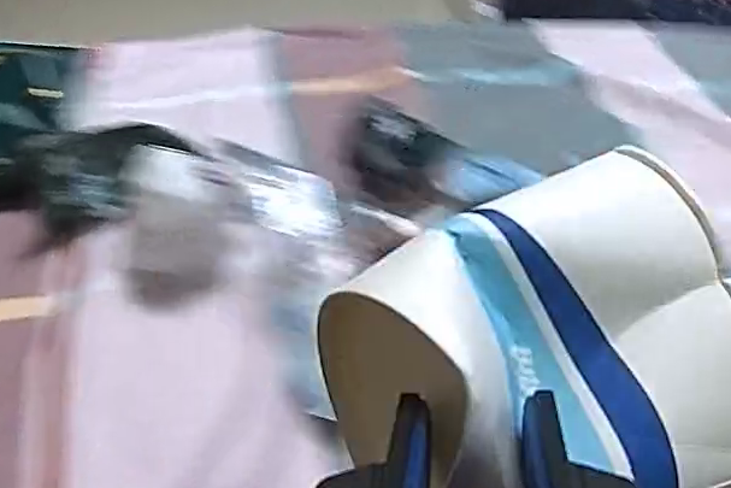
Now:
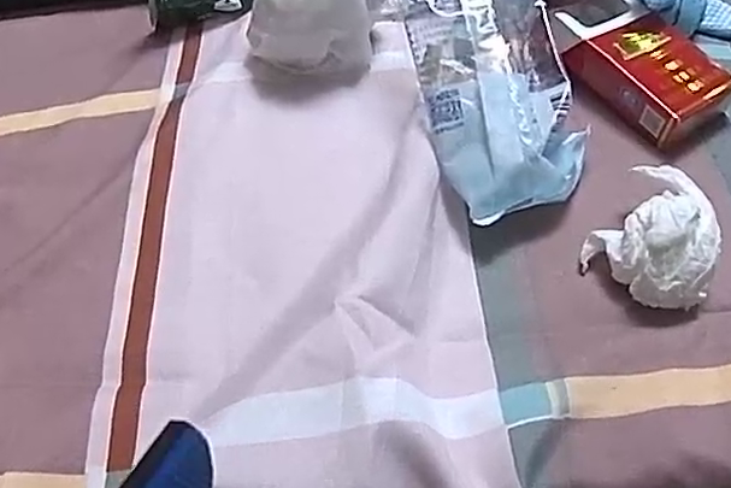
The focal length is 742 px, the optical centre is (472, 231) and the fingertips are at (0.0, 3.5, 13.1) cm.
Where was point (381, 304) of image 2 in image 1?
out of view
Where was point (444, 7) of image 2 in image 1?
[288, 226]
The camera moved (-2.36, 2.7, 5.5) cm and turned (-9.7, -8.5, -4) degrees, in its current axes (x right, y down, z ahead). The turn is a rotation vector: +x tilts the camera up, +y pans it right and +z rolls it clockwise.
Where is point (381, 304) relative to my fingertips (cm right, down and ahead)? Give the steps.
Match in image 1: out of view, so can't triangulate
Depth: about 24.6 cm
Right of the camera = (x - centre x) * depth / focal length = (381 - 472) * 24.6 / 742 = -3.0 cm
Down from the camera = (y - centre y) * depth / focal length = (304 - 231) * 24.6 / 742 = 2.4 cm
From the fingertips = (right, down, depth) - fingertips = (-3.0, 2.4, 24.6) - (0.0, 3.5, 13.1) = (-3.0, -1.1, 11.5) cm
If I closed now, would that point be between the fingertips? no
